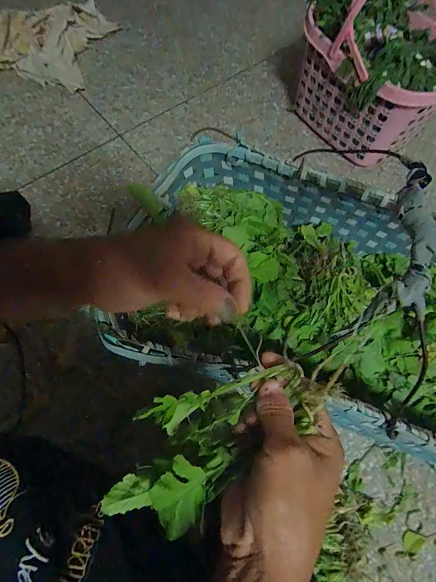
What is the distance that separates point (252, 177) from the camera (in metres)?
0.599

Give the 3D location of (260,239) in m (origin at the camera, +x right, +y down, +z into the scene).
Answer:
(0.084, -0.100, 0.584)

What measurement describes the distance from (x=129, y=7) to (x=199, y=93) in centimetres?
47.5

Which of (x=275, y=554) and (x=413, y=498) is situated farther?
(x=413, y=498)

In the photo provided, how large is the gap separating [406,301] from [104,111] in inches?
36.37

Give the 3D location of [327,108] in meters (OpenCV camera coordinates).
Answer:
(0.284, -0.469, 0.763)

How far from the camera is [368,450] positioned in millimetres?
586

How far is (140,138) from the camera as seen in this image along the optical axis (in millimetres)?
833

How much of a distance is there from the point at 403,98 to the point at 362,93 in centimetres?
8.5

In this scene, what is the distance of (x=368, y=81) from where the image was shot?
63.5 cm

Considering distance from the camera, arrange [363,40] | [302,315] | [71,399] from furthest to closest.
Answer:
[363,40] > [71,399] > [302,315]

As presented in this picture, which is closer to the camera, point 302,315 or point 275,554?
point 275,554

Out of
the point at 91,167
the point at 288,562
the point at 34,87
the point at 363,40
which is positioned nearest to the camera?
the point at 288,562

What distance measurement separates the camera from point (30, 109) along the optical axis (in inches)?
34.16

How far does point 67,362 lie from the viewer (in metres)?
0.623

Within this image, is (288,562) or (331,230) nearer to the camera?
(288,562)

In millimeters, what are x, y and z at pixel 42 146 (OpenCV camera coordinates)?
(-463, -385, 820)

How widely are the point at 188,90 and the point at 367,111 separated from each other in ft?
1.705

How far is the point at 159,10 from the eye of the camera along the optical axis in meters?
1.090

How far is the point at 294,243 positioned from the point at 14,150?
76.4 centimetres

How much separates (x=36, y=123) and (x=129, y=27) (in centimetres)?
47.6

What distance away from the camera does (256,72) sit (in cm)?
93.8

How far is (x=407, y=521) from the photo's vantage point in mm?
542
